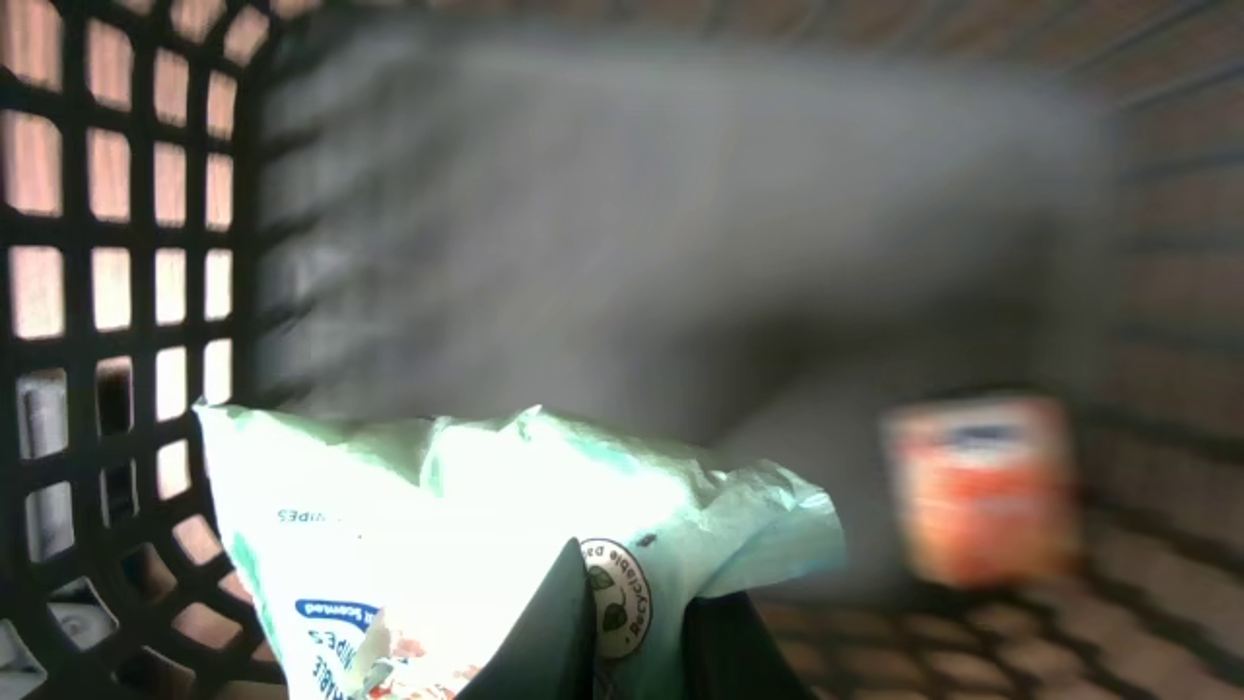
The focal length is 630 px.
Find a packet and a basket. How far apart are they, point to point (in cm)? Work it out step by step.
Packet: at (978, 448), depth ≈ 25.7 cm
Basket: at (148, 321), depth ≈ 21.2 cm
Gap in the image plane ≈ 31.0 cm
Depth gap = 25.7 - 21.2 = 4.5 cm
Total distance = sqrt(gap in the image plane^2 + depth gap^2) = sqrt(31.0^2 + 4.5^2) = 31.3 cm
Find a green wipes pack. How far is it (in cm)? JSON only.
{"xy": [399, 524], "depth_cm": 9.8}
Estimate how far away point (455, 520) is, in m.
0.10
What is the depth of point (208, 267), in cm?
23.7
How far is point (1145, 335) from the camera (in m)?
0.24
